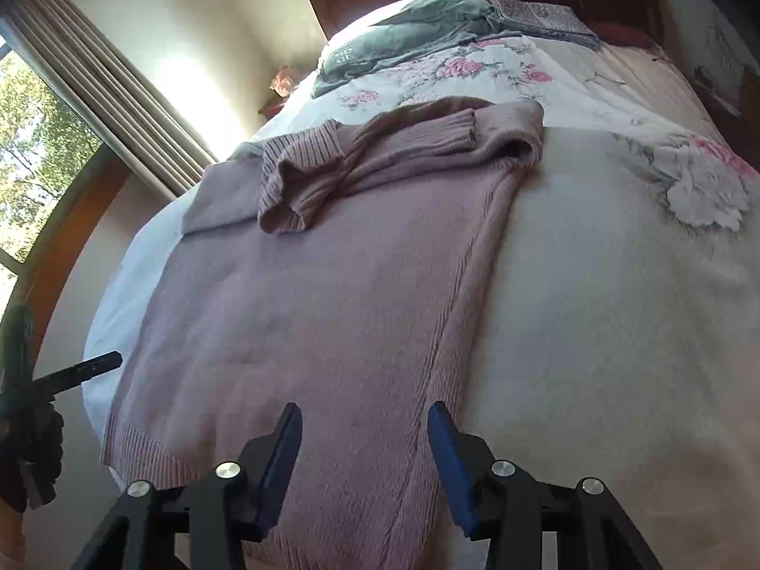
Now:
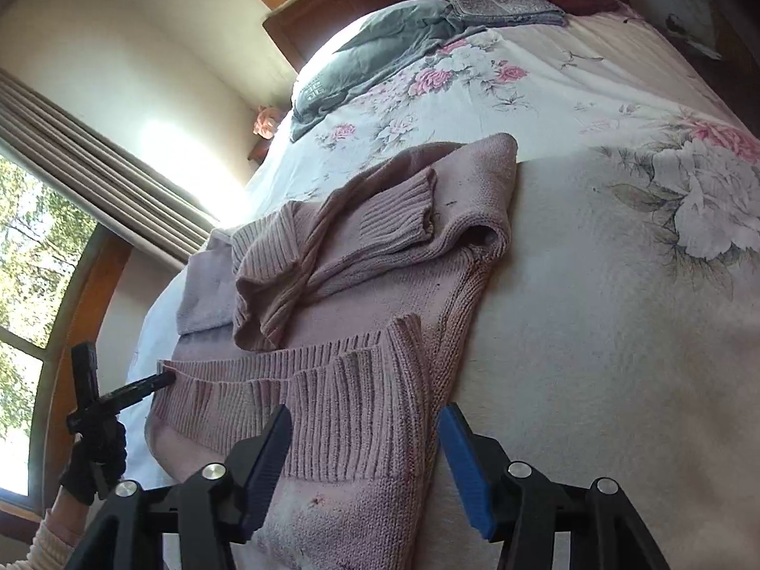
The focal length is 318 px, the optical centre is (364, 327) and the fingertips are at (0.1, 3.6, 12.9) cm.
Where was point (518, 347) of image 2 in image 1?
[549, 227]
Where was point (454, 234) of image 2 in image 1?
[497, 144]
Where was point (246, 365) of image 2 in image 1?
[262, 251]
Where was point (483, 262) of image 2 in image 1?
[519, 168]
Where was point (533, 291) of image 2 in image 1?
[560, 193]
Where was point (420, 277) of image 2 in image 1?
[459, 177]
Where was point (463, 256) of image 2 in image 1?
[501, 164]
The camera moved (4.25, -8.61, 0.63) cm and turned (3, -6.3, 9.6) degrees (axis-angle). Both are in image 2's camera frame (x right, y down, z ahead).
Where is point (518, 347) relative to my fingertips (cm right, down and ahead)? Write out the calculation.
In image 1: (549, 227)
Lens distortion: too large to triangulate
Estimated depth ≈ 14.8 cm
Right of the camera ≈ 7.9 cm
Down from the camera ≈ 1.0 cm
From the fingertips = (right, down, depth) - fingertips = (7.9, 1.0, 14.8) - (0.1, 3.6, 12.9) = (7.8, -2.6, 1.9) cm
Between the fingers? no
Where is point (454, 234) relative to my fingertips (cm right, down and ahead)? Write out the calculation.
In image 1: (497, 144)
Lens distortion: too large to triangulate
Estimated depth ≈ 18.3 cm
Right of the camera ≈ 5.5 cm
Down from the camera ≈ -5.7 cm
From the fingertips = (right, down, depth) - fingertips = (5.5, -5.7, 18.3) - (0.1, 3.6, 12.9) = (5.4, -9.3, 5.4) cm
Between the fingers? no
